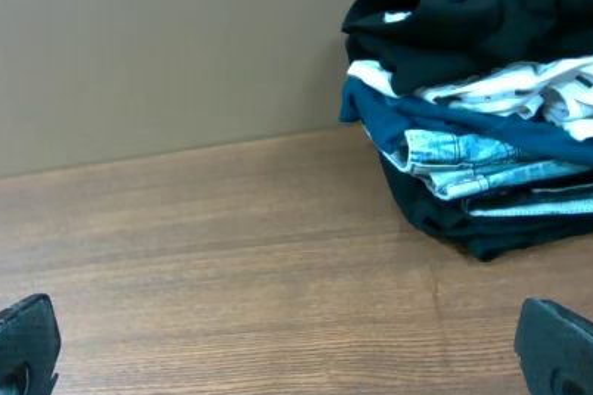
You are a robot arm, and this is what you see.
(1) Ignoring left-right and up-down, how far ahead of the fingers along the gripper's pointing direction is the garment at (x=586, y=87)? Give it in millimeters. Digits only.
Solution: 281
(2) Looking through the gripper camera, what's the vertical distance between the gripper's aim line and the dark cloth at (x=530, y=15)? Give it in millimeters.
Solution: up by 6
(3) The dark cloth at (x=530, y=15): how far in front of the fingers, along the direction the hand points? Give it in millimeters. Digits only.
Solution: 325
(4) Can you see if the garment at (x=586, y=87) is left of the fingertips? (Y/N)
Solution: N.
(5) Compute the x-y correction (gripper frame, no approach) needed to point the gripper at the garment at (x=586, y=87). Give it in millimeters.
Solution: right by 220, down by 41
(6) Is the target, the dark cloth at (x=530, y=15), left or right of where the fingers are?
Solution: right
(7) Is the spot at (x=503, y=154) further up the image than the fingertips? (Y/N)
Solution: Y.
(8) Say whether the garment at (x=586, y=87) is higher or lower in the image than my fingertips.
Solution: Higher.
